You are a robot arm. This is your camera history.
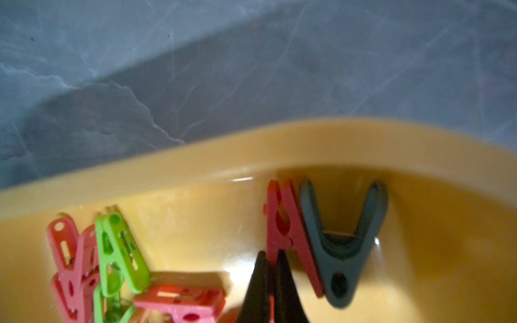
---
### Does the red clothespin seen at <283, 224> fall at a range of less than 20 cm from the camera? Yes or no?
Yes.

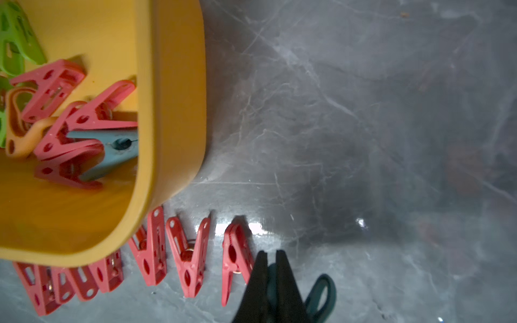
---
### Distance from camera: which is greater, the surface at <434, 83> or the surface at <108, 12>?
surface at <108, 12>

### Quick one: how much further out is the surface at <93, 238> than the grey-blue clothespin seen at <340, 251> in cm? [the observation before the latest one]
3.5

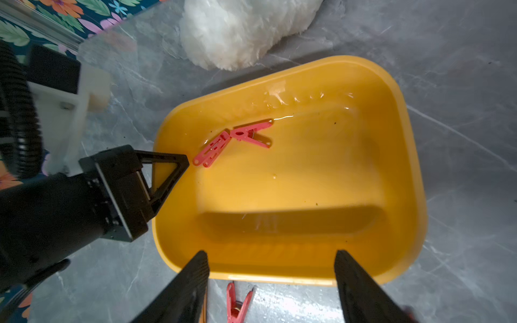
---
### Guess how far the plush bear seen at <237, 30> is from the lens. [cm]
16.4

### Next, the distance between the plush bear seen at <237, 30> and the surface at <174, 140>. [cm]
13.5

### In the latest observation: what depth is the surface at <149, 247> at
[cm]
29.1

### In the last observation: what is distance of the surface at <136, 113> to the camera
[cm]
35.7

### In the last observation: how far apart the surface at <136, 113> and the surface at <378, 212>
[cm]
42.9

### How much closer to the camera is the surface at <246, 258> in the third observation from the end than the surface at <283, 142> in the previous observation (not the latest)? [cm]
2.1

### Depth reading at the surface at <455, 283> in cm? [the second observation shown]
11.3

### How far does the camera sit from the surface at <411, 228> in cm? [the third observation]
12.8

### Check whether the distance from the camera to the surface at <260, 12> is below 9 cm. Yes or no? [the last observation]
No.

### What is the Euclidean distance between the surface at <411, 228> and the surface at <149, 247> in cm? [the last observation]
34.4

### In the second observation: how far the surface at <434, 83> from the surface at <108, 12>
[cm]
21.6

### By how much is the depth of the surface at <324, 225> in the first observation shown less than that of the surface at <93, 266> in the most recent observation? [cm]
24.9

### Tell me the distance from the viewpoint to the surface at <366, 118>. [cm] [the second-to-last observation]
11.2

